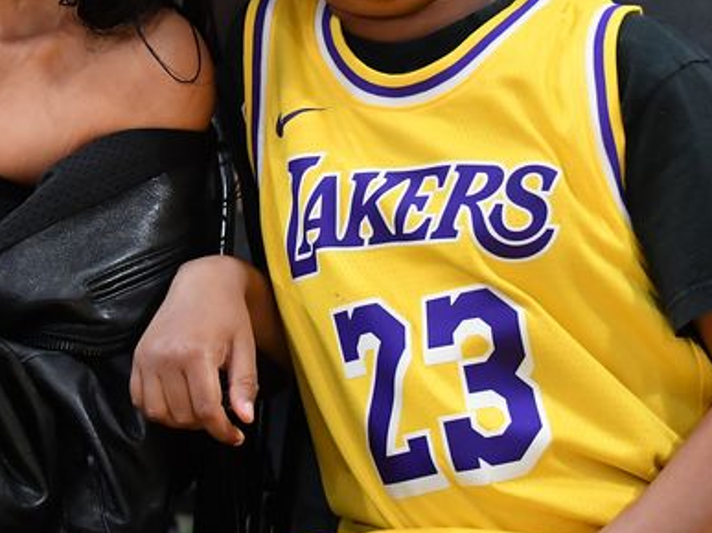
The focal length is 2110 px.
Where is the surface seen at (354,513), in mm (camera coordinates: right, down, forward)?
(-2, 229, 1976)

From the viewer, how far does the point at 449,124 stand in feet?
6.41

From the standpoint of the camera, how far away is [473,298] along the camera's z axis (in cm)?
190

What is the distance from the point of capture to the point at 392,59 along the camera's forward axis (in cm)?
201

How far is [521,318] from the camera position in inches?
74.3

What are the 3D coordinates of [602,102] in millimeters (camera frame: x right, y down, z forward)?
(220, -148, 1917)

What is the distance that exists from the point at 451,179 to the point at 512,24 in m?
0.17

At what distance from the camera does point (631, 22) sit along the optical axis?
6.43 feet

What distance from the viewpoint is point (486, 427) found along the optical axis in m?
1.87

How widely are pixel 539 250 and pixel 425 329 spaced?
12 centimetres

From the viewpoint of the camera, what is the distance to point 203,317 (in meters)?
1.86

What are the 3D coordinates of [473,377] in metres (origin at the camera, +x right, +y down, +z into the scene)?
(0.10, 0.10, 1.89)

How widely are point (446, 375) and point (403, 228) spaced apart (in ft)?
0.46

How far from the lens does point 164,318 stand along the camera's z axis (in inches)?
73.7

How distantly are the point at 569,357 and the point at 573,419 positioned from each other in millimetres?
55

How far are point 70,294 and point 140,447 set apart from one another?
15cm

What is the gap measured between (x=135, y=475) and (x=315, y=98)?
0.41 m

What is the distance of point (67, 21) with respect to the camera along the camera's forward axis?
6.98 feet
